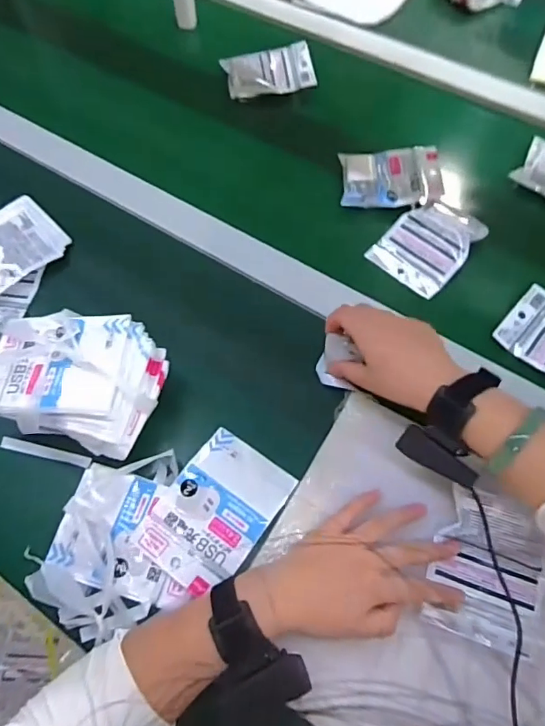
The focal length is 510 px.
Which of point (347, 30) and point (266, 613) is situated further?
point (347, 30)

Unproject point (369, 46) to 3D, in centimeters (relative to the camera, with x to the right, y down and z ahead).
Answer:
(14.9, -48.8, 79.2)

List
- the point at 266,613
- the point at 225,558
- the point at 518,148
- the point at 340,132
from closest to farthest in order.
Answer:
the point at 266,613, the point at 225,558, the point at 518,148, the point at 340,132

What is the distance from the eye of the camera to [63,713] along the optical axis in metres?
0.372

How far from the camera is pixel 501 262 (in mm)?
747

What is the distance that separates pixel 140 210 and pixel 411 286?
1.147ft

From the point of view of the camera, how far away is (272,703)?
1.297 ft

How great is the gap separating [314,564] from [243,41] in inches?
33.18

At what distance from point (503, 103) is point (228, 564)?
28.54 inches

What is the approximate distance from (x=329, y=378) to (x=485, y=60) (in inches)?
23.70

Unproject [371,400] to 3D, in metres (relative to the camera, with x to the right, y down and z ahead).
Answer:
(0.100, 0.038, 0.519)

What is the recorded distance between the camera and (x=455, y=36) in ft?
2.660

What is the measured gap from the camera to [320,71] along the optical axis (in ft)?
2.522

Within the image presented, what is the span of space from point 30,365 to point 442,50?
76.0 cm

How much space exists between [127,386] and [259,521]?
6.96 inches

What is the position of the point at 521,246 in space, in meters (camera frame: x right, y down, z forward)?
(0.351, -0.165, 0.725)

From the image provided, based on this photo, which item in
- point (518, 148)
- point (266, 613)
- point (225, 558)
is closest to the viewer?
point (266, 613)

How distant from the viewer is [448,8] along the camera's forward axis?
84.6cm

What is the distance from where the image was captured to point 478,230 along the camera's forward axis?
2.060 ft

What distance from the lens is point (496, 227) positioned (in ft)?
2.425

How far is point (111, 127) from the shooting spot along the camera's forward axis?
2.439 ft

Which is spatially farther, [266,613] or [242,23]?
[242,23]

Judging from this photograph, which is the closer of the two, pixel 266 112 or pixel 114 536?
pixel 114 536
